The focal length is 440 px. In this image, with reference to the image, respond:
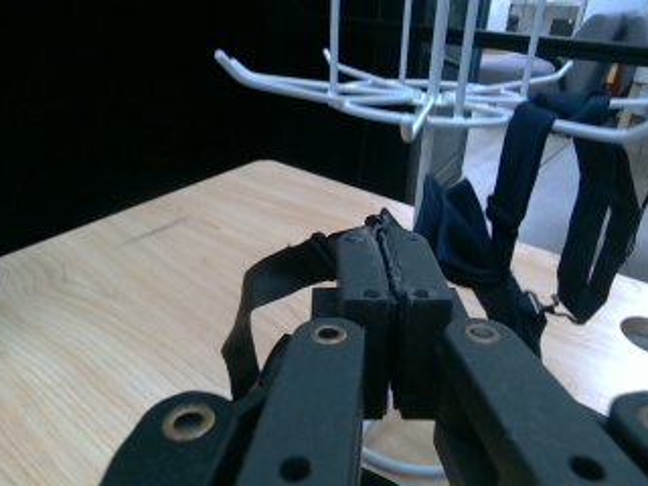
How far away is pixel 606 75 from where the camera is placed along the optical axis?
3.068m

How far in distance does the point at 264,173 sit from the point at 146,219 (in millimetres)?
188

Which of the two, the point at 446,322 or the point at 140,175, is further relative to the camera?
the point at 140,175

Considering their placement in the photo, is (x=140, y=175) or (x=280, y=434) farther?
(x=140, y=175)

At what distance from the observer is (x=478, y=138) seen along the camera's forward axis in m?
2.828

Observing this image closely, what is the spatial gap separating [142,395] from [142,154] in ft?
3.272

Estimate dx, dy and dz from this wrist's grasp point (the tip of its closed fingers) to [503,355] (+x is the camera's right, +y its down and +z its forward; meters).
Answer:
(0.013, 0.010, -0.048)

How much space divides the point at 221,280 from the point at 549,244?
162.2 cm

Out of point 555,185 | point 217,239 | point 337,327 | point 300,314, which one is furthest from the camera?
point 555,185

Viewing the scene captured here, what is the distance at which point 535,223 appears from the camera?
1.847 meters

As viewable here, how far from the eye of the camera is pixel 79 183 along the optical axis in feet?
3.534

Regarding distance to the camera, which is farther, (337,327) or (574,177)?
(574,177)

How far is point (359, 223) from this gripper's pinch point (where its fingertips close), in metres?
0.414

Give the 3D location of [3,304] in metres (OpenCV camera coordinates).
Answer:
(-0.282, 0.055, 0.398)

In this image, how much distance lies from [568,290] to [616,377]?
184 millimetres

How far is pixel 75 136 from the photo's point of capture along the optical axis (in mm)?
1030

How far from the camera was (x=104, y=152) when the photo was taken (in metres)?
1.097

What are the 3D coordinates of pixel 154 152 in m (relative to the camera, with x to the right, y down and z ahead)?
(-0.455, -0.243, 1.207)

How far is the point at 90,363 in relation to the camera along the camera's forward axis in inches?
13.24

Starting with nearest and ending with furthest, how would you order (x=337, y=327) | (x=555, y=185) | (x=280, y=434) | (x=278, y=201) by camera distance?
(x=280, y=434) → (x=337, y=327) → (x=278, y=201) → (x=555, y=185)

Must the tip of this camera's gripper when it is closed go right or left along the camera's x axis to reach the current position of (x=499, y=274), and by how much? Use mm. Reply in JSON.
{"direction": "right", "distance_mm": 59}

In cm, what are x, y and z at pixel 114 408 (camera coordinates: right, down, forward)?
(-14.1, 11.1, 30.2)

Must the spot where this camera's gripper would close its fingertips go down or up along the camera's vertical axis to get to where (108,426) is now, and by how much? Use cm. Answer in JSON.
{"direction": "down", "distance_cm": 11.2}

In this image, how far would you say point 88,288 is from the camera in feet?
1.363

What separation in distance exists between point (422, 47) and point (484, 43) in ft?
1.182

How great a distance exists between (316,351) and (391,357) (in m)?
0.024

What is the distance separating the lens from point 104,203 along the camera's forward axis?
1.145 metres
